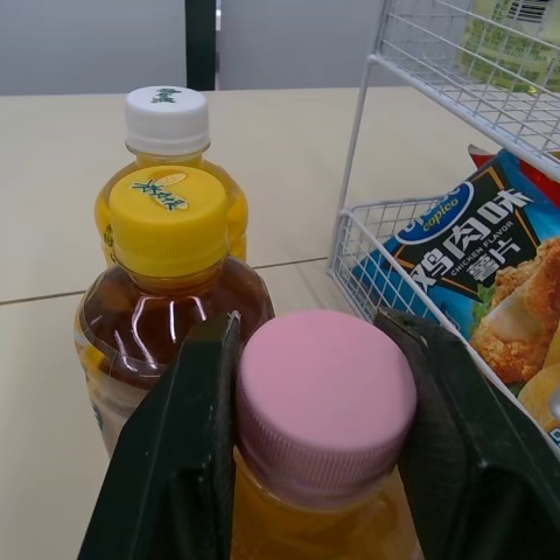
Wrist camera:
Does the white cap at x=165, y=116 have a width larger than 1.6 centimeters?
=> Yep
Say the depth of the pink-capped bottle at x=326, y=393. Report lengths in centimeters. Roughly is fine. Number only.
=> 7
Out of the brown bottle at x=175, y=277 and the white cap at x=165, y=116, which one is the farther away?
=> white cap
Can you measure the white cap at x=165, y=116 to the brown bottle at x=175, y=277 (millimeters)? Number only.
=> 72
